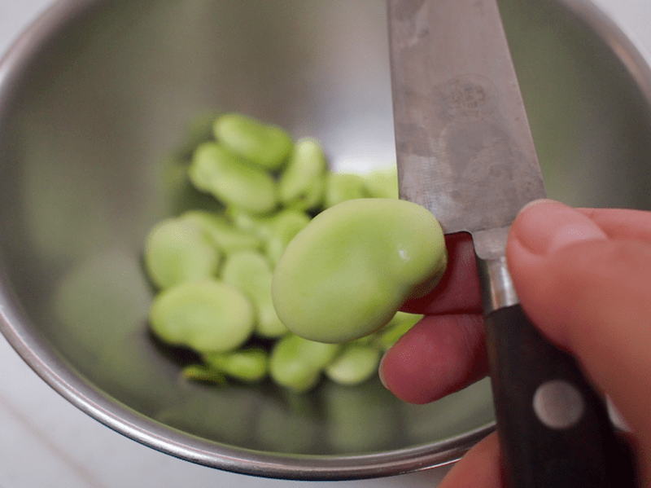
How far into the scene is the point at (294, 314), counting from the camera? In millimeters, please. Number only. 89
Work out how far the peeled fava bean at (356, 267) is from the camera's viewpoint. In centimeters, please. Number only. 8.7
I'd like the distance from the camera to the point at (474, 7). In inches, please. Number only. 4.2
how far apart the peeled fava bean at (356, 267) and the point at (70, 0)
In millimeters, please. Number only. 81
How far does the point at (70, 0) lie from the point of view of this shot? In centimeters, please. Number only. 12.3
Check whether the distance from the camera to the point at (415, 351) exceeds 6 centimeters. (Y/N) Y
